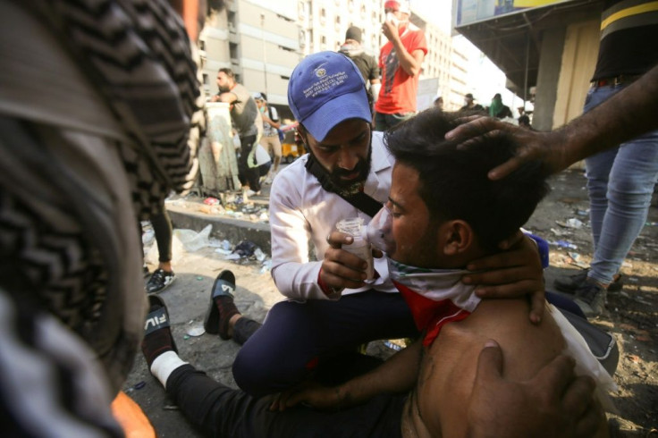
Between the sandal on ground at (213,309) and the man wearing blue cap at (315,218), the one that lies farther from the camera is the sandal on ground.
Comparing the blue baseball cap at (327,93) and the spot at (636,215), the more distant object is the spot at (636,215).
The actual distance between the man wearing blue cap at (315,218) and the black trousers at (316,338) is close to 0.33 metres.
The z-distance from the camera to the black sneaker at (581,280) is 1.48 metres.
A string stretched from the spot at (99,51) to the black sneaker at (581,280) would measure 1.63 metres.
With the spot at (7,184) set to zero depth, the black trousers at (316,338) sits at 0.70 metres.
